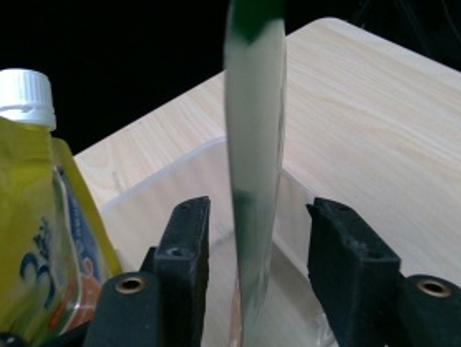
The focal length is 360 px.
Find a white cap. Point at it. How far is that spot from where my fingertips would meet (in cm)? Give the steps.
Where the fingertips would meet: at (253, 220), depth ≈ 11.2 cm
White cap: at (24, 90), depth ≈ 13.9 cm
Ahead = object depth - fingertip depth = 13.9 - 11.2 = 2.7 cm
Right of the fingertips ≈ -8.7 cm
Down from the fingertips ≈ -4.9 cm
Distance = √(ahead² + right² + down²) = √(2.7² + (-8.7)² + (-4.9)²) = 10.3 cm
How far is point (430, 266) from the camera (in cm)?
25.4
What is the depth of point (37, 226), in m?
0.132
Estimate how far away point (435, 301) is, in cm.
6.4
